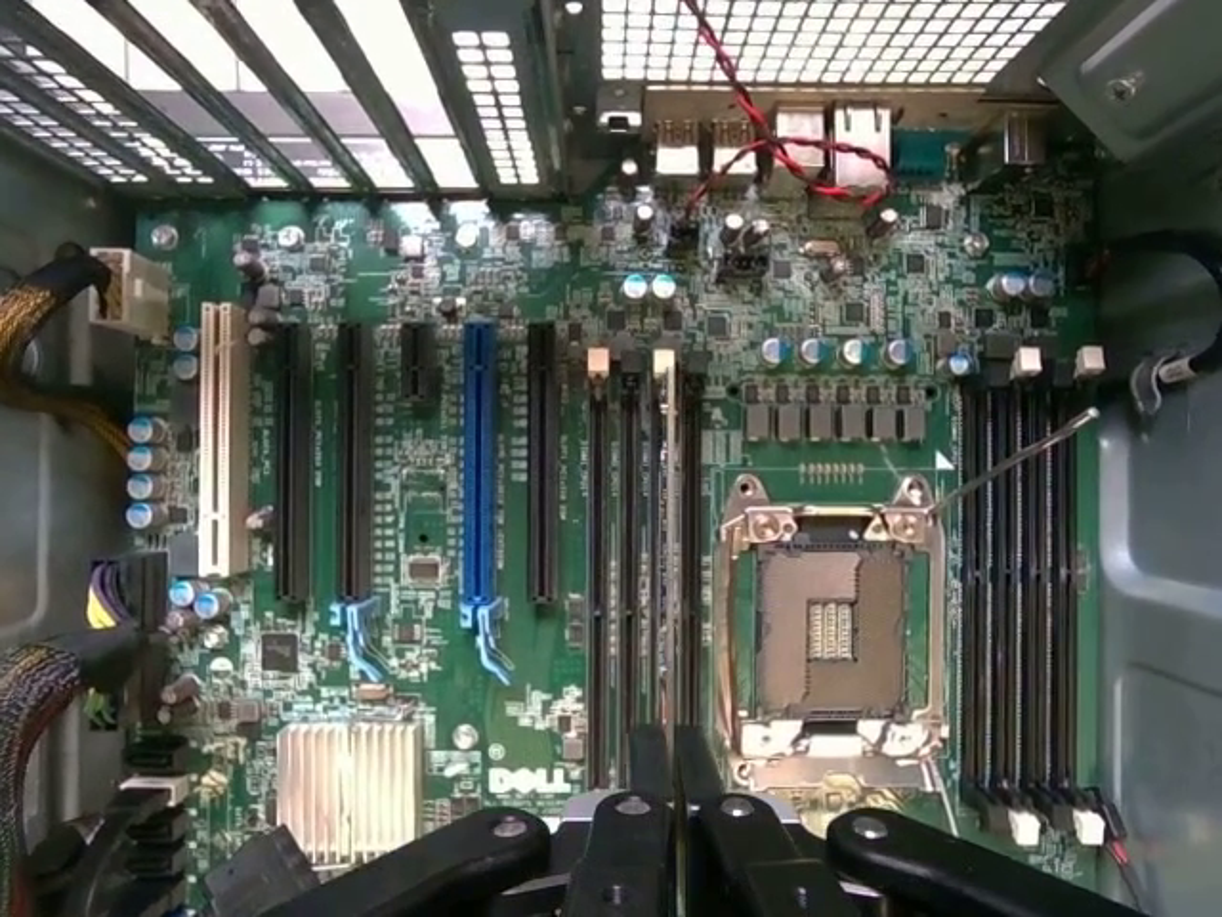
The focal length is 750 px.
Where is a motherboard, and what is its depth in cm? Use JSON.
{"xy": [503, 488], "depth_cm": 24.9}
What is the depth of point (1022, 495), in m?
0.249
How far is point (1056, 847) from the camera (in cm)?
25.0
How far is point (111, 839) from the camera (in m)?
0.222
